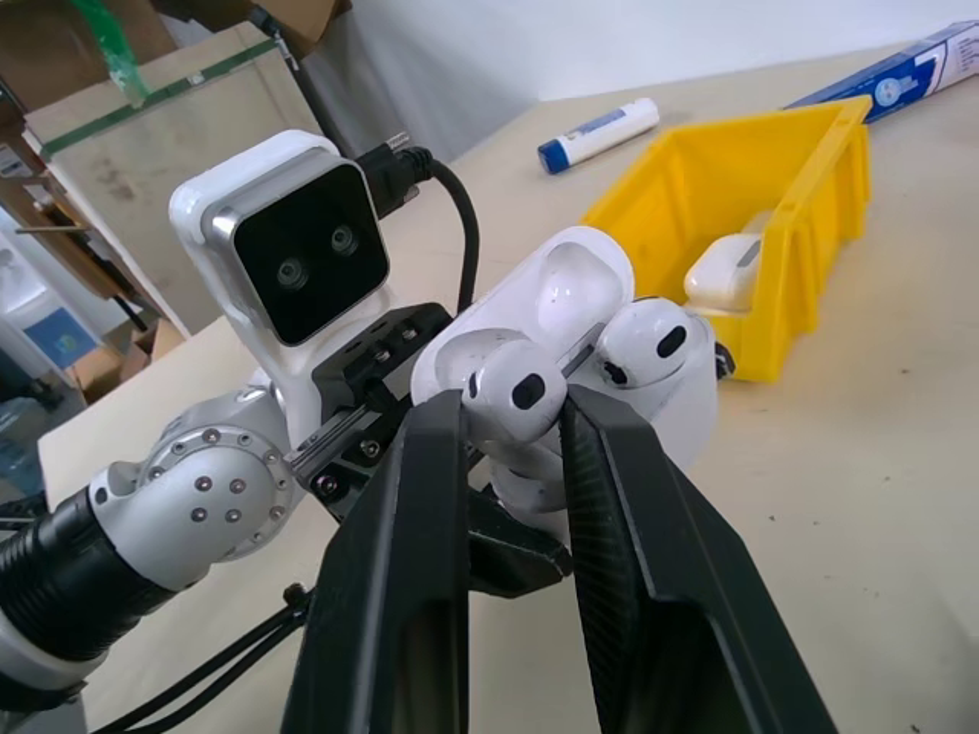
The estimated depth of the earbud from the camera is 0.10 metres.
